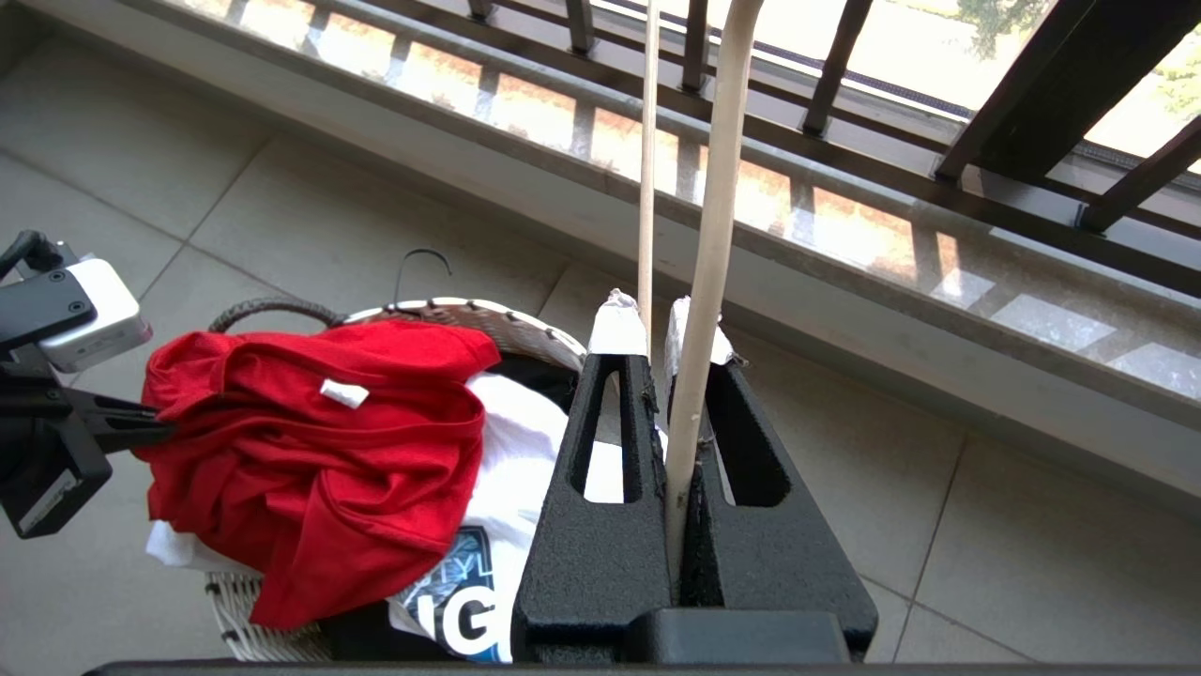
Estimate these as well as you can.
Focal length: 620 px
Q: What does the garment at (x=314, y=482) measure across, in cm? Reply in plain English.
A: The width of the garment at (x=314, y=482) is 22.9 centimetres.
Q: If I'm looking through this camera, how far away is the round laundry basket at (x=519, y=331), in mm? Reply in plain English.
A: From the lens, the round laundry basket at (x=519, y=331) is about 523 millimetres away.
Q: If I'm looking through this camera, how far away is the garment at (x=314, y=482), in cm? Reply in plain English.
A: From where the picture was taken, the garment at (x=314, y=482) is about 43.0 centimetres away.
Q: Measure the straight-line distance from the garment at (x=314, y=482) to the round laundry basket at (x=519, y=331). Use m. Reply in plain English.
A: The estimated distance from the round laundry basket at (x=519, y=331) to the garment at (x=314, y=482) is 0.193 metres.
